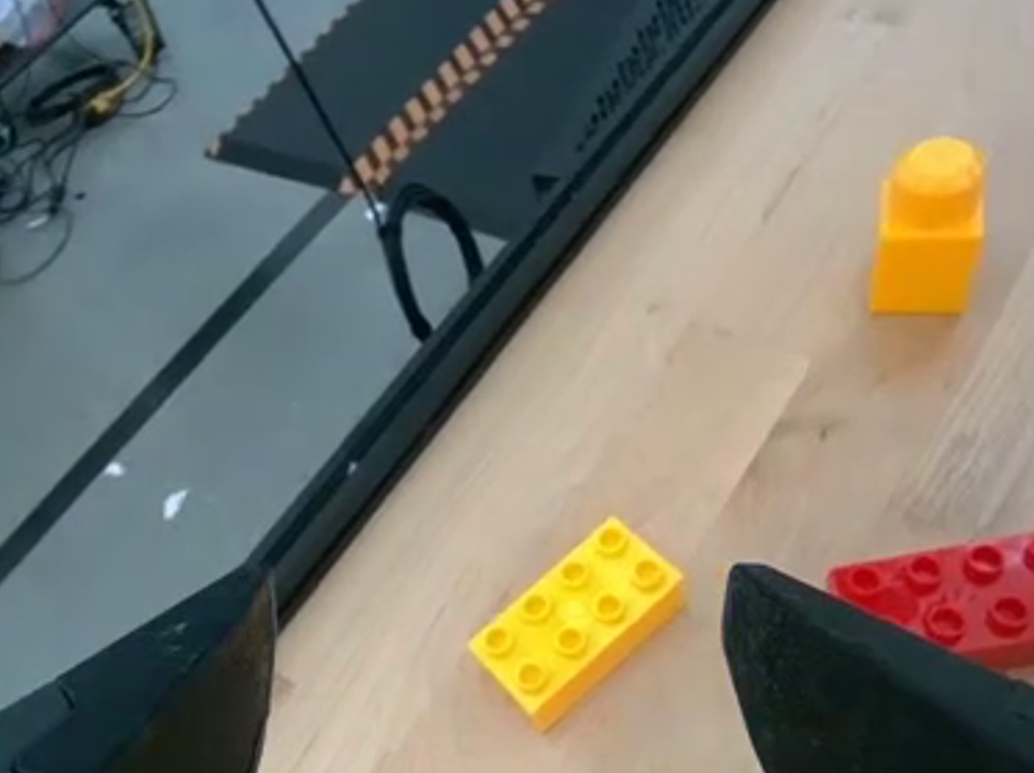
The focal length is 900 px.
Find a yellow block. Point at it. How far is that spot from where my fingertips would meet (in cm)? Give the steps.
Where the fingertips would meet: at (498, 623), depth ≈ 11.0 cm
Yellow block: at (575, 619), depth ≈ 27.9 cm
Forward = object depth − fingertip depth = 27.9 − 11.0 = 16.9 cm
Right of the fingertips ≈ 4.0 cm
Down from the fingertips ≈ 2.8 cm
Distance = √(forward² + right² + down²) = √(16.9² + 4.0² + 2.8²) = 17.6 cm
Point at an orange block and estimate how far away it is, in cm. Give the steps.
Location: (927, 228)
Edge pixels: (925, 139), (925, 314)
Size in pixels = 314 − 139 = 175 px
Actual size ≈ 6.1 cm
Depth = focal length × actual size / size in pixels = 900 × 6.1 / 175 = 31.4 cm
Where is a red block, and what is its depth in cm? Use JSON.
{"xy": [977, 597], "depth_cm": 24.6}
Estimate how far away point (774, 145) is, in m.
0.390
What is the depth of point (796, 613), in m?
0.090
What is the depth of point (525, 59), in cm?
187.9
